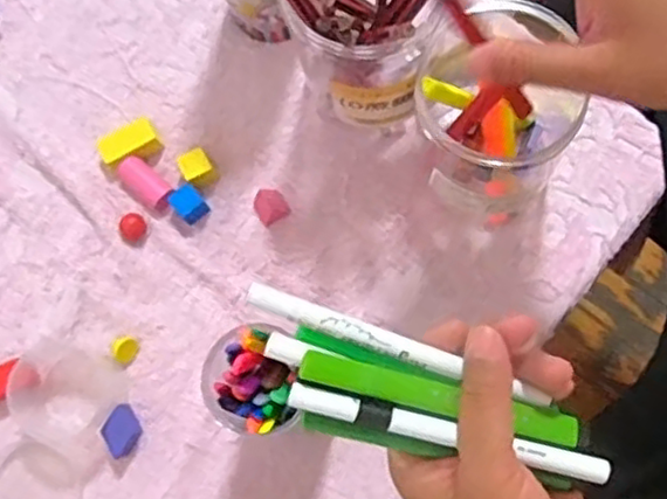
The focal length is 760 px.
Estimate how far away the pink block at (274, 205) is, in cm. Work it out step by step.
Opposite edges: (260, 188), (279, 221)
Physical span ≈ 2.7 cm
Span in pixels = √((279 - 260)² + (221 - 188)²) = 38 px
Depth = focal length · physical span / span in pixels = 760 · 2.7 / 38 = 54.0 cm
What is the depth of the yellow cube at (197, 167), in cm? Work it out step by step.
Opposite edges: (184, 151), (207, 186)
Physical span ≈ 2.9 cm
Span in pixels = √((207 - 184)² + (186 - 151)²) = 42 px
Depth = focal length · physical span / span in pixels = 760 · 2.9 / 42 = 52.5 cm
